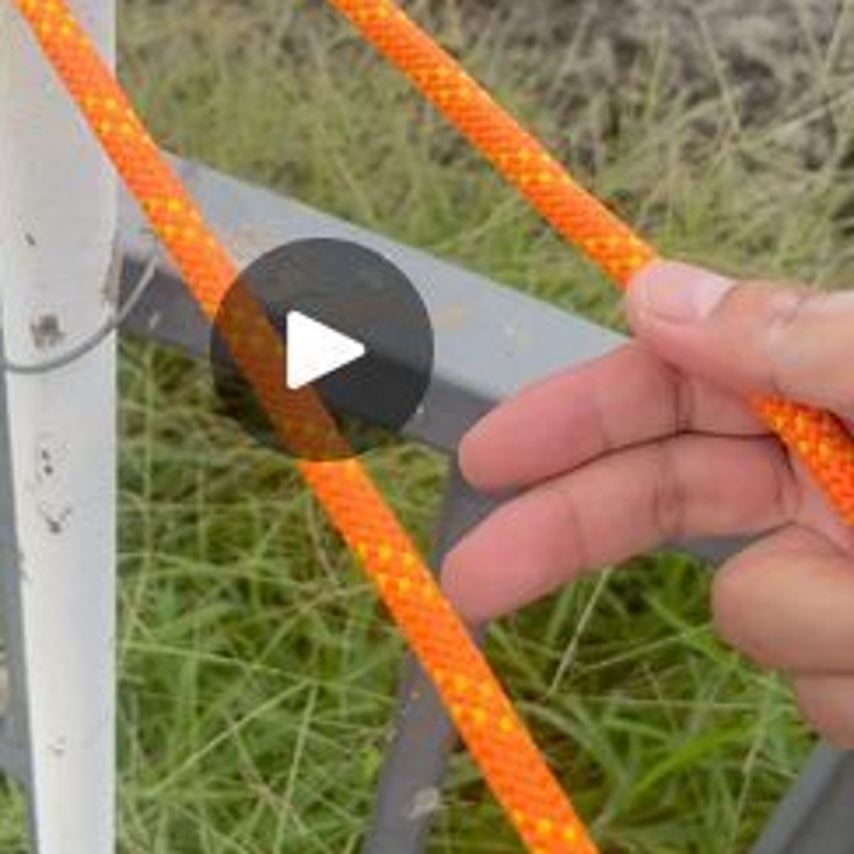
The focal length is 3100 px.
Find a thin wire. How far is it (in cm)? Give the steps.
Location: (96, 334)
Endpoints: (8, 372), (159, 267)
Span in pixels = sqrt((159 - 8)**2 + (372 - 267)**2) = 184 px
True span ~ 6.5 cm
Distance from the camera = focal length * true span / span in pixels = 3100 * 6.5 / 184 = 109.5 cm
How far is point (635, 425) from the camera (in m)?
1.142
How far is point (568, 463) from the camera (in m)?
1.140
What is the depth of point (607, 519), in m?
1.142
